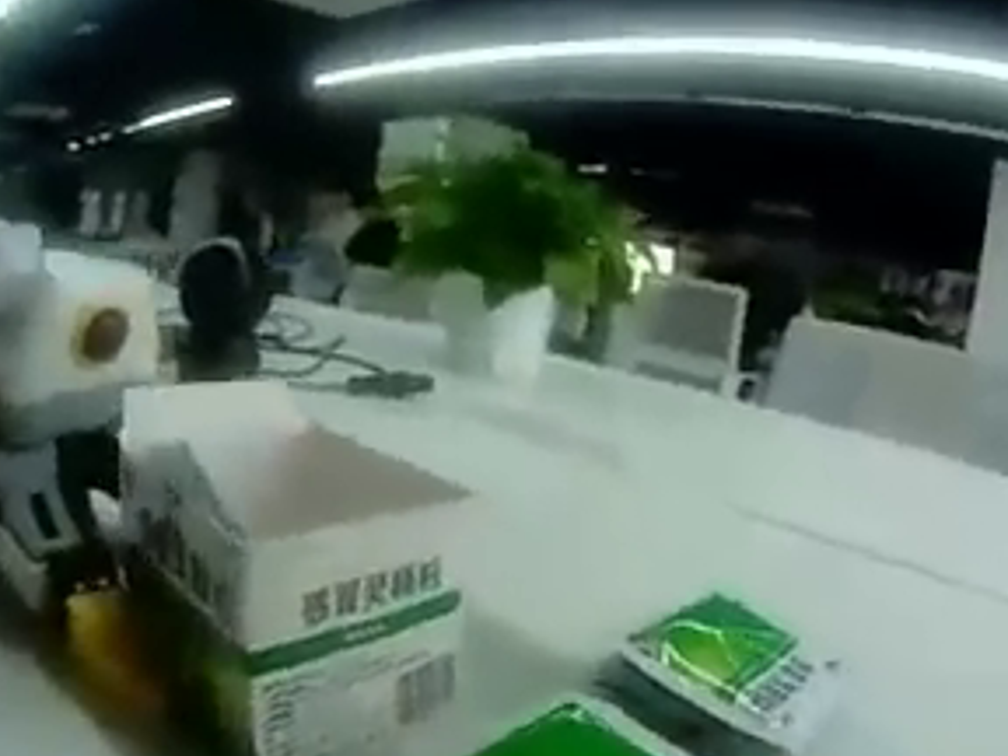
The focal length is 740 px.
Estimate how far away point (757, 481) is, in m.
0.63
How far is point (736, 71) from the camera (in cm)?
385.7
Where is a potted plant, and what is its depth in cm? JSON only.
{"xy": [509, 229], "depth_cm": 88.8}
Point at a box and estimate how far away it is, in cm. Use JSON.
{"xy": [292, 561], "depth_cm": 15.7}
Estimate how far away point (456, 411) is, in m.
0.71
